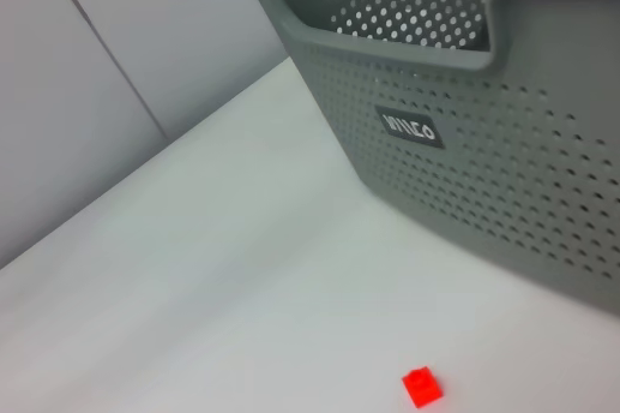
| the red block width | 1.7 cm |
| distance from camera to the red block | 38.9 cm |
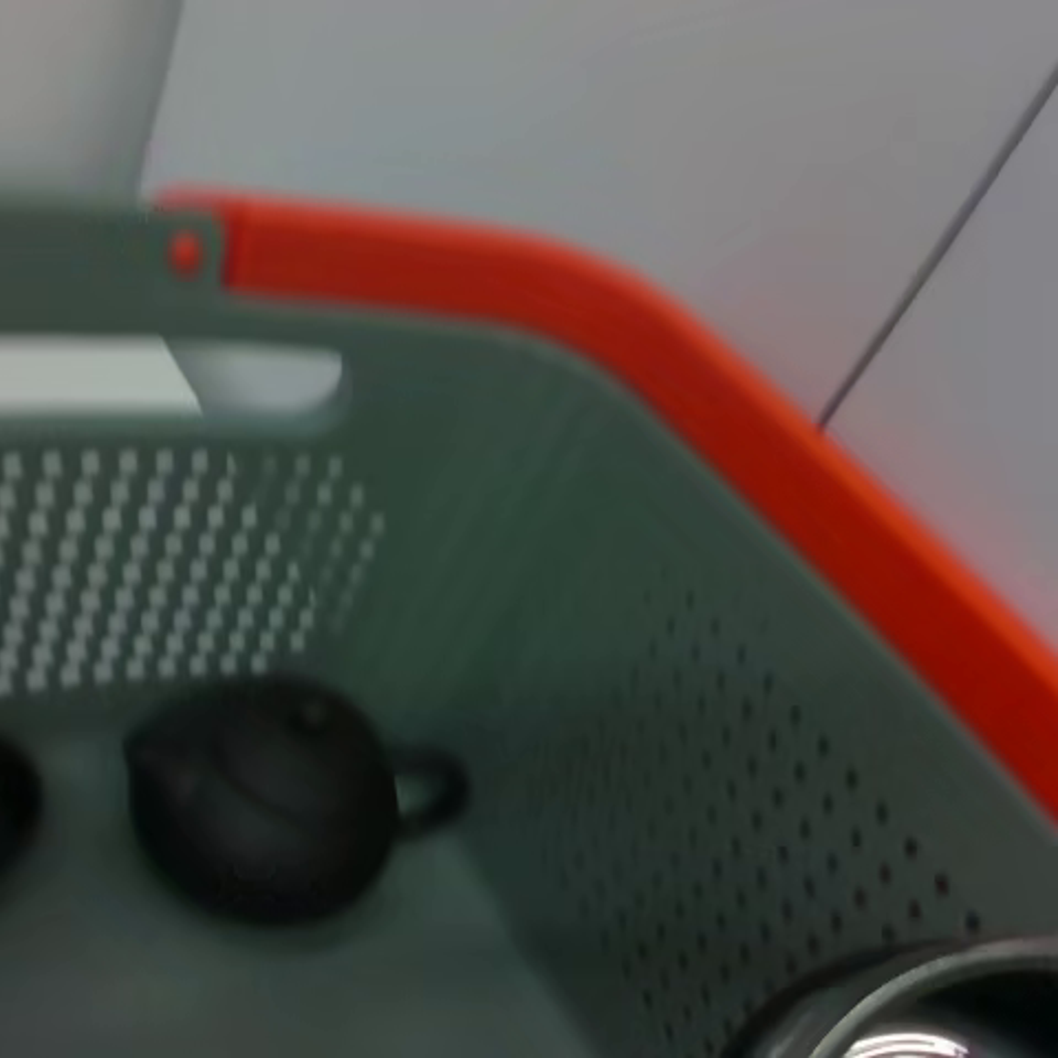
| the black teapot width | 7.4 cm |
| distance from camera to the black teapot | 36.4 cm |
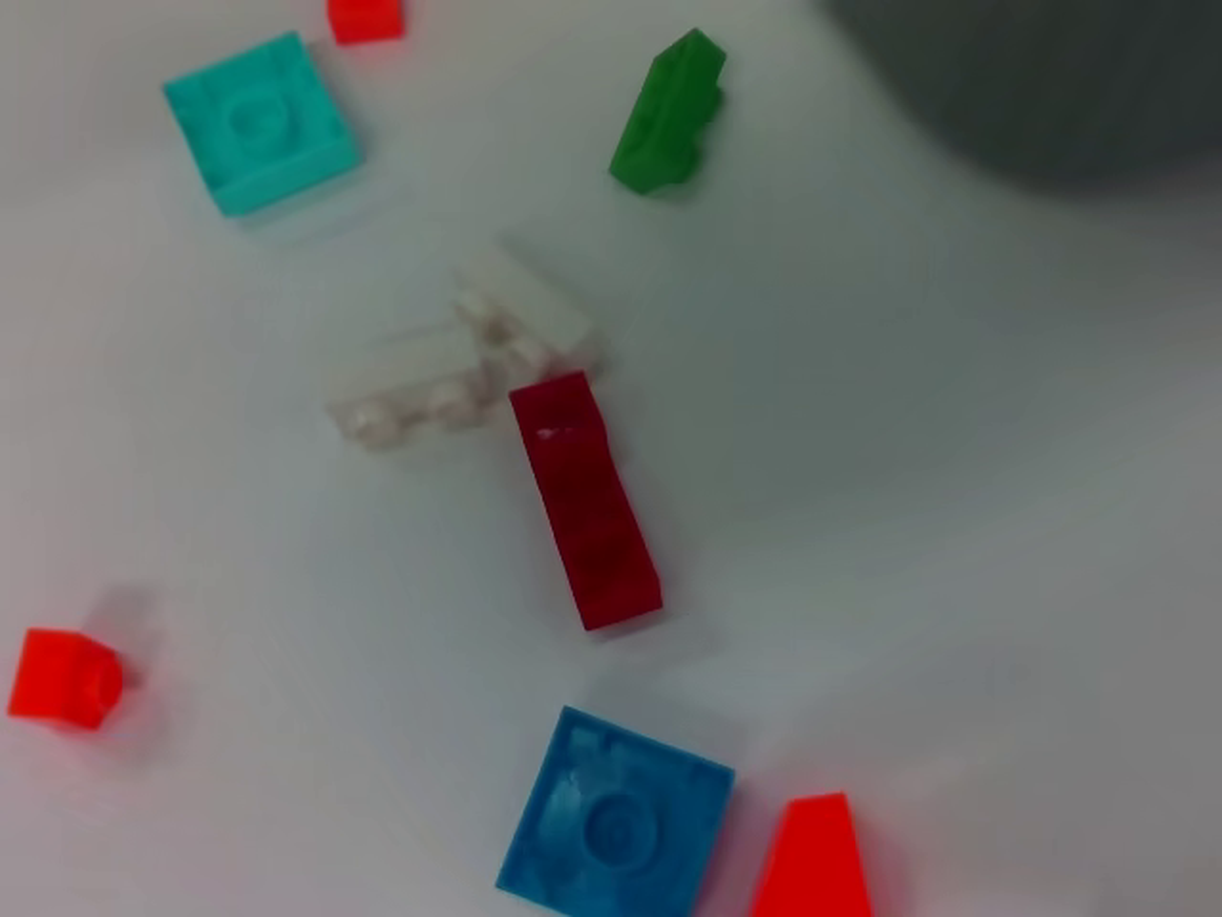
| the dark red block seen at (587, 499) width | 1.5 cm |
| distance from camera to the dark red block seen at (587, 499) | 22.0 cm |
